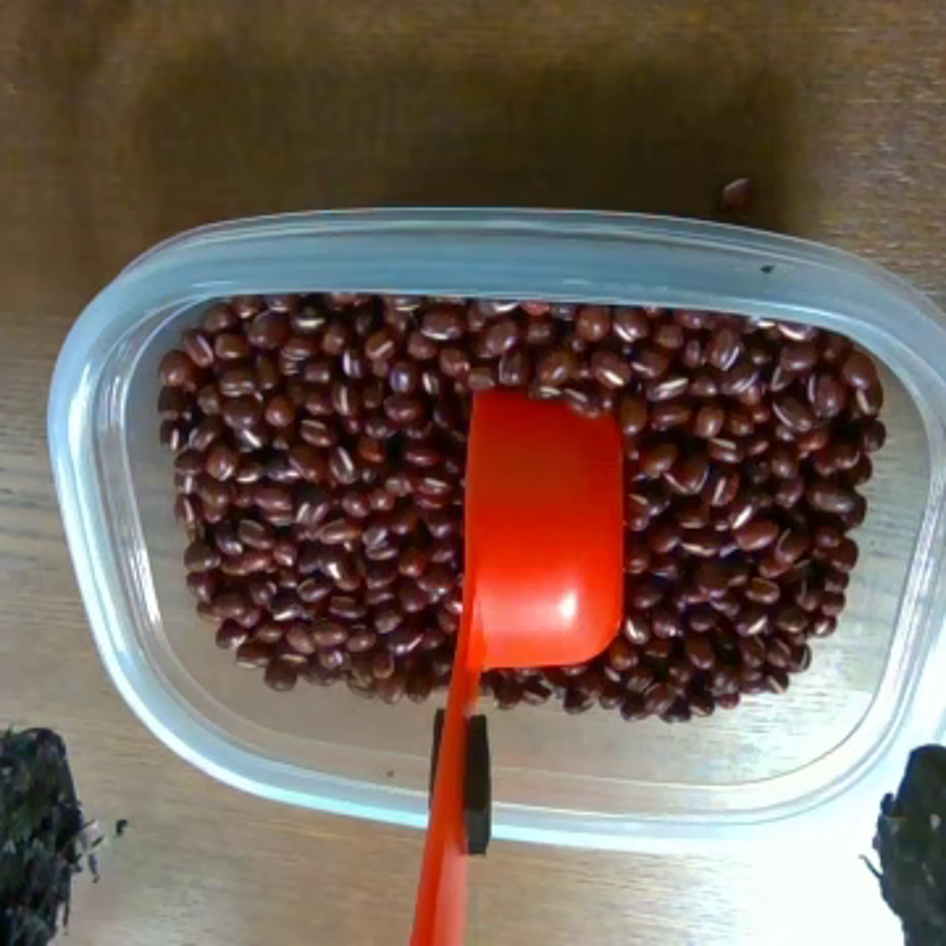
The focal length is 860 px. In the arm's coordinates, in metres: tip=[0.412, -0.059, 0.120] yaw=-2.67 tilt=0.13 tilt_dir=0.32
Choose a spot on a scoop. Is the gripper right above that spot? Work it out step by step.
Scoop: at (542, 471)
Going straight down, the gripper lands at: (539, 530)
Offset right in the image ~ 0.000 m
Offset up in the image ~ 0.008 m
Image right, in the arm's axes = (cos(yaw), sin(yaw)) = (cos(-2.67), sin(-2.67)) = (-0.891, -0.454)
Image up, in the arm's axes = (-sin(yaw), cos(yaw)) = (0.454, -0.891)
Move = offset right * image right + offset up * image up = 0.000 * (-0.891, -0.454) + 0.008 * (0.454, -0.891) = (0.004, -0.007) m
New position = tip + move = (0.412, -0.059) + (0.004, -0.007) = (0.416, -0.066) m
Length of the move = sqrt(0.004**2 + (-0.007)**2) = 0.008 m
Lined up (within 0.02 m)? 0.008 < 0.02, so yes
